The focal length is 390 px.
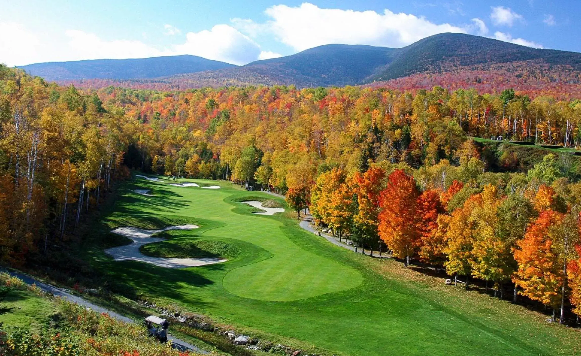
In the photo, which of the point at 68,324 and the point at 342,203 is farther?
the point at 342,203

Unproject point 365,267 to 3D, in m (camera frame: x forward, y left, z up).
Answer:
(44.91, -8.62, -10.37)

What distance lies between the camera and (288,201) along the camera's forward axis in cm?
7717

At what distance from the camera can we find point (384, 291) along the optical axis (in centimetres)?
3707

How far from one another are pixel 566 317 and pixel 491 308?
643 centimetres

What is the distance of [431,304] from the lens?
34667 millimetres

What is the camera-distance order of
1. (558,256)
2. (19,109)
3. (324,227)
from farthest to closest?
1. (324,227)
2. (19,109)
3. (558,256)

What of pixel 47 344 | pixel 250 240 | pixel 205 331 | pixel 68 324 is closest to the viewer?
pixel 47 344

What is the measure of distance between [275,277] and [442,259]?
70.6 ft

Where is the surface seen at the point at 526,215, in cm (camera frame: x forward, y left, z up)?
(3801, -2318, -366)

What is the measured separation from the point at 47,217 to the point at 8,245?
1002cm

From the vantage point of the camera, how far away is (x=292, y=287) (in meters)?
36.0

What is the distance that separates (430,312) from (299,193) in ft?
149

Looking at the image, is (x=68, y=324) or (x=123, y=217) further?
(x=123, y=217)

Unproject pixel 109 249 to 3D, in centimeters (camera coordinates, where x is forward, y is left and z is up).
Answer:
(4500, 2082, -829)

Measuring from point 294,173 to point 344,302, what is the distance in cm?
4625

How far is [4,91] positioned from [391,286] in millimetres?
73137

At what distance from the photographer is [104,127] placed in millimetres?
75310

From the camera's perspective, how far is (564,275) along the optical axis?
32648mm

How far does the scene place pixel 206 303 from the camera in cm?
3127

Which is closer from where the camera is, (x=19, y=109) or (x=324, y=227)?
(x=19, y=109)

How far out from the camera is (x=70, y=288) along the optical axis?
26.9 metres

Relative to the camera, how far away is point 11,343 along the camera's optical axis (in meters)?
13.5
